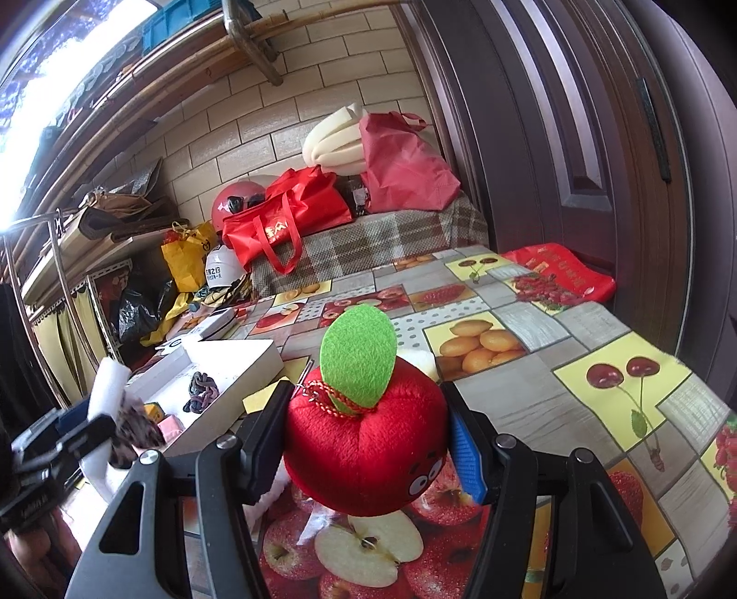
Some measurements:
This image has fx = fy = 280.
For this image, determine the depth of the pink pack located at (x=171, y=426). In centimeters, please. Roughly is fine.
24 cm.
How far apart, point to point, are the helmet located at (x=240, y=198) and the red plush apple located at (x=369, y=452)? In centimeters, please. Roughly is fine.
100 cm.
How far is the helmet located at (x=240, y=198) from where the picture was taken? In centimeters, please. Roughly is fine.
86 cm.
Estimate depth: the fruit-patterned tablecloth located at (x=599, y=332). In centimeters, please. Roughly is fine.
23 cm.
camera to the red plush apple located at (x=369, y=452) distance pls
In centimeters, please. Roughly is fine.
8 cm.
How do the spot at (x=256, y=415) and the red packet located at (x=562, y=272) compare, which is closer to the camera?
The spot at (x=256, y=415).
Hey, which is nearer the camera, the spot at (x=412, y=99) or the spot at (x=411, y=426)?
The spot at (x=411, y=426).
What's the distance from my viewpoint to the spot at (x=371, y=234)? In centimeters, please. Roughly is fine.
78 cm.
